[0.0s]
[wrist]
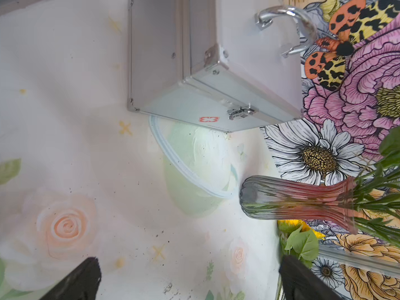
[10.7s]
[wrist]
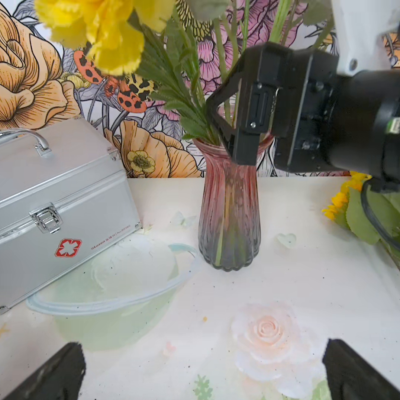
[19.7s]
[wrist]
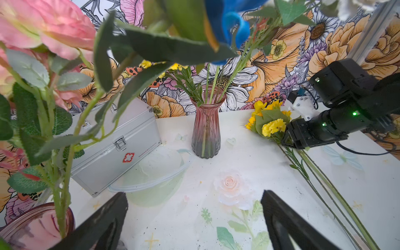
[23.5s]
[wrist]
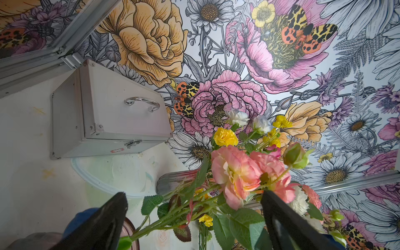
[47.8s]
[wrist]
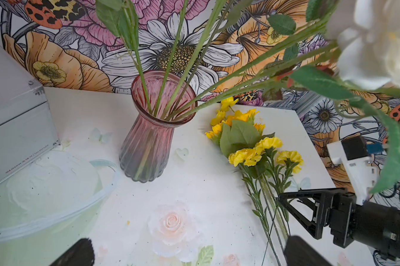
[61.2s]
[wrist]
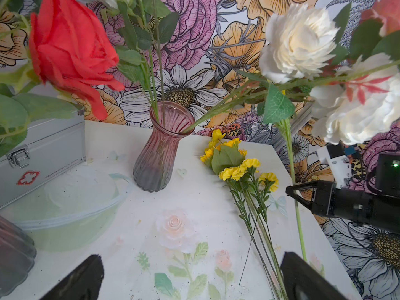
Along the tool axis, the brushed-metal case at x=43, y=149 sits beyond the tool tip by 26 cm.
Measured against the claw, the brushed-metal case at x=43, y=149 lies left.
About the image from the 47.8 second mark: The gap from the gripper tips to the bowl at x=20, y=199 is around 39 cm.
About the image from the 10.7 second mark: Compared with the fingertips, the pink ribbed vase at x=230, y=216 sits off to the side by 3 cm right.
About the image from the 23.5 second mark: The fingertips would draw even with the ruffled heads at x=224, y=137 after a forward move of 26 cm.
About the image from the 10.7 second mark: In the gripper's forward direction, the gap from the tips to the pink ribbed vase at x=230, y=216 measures 23 cm.
